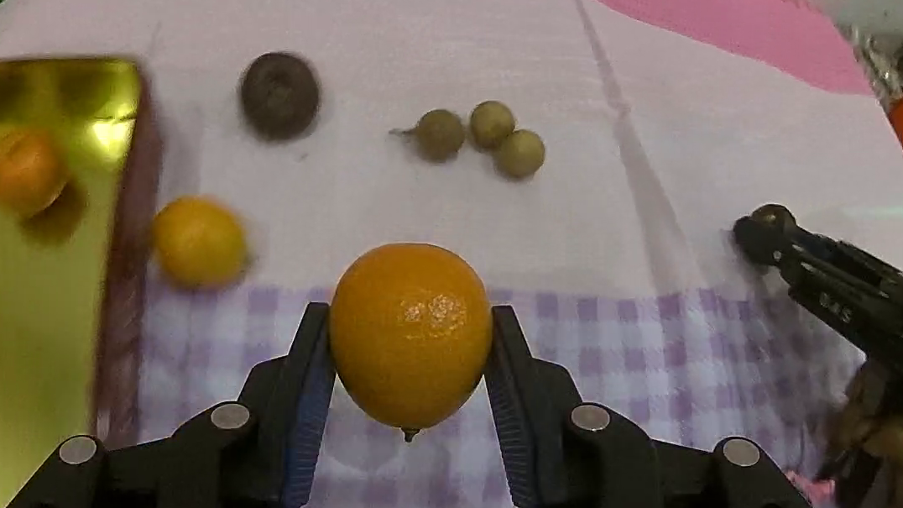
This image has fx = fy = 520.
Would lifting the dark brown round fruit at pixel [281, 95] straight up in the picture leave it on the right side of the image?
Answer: no
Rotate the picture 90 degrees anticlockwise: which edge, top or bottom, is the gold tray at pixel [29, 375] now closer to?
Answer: bottom
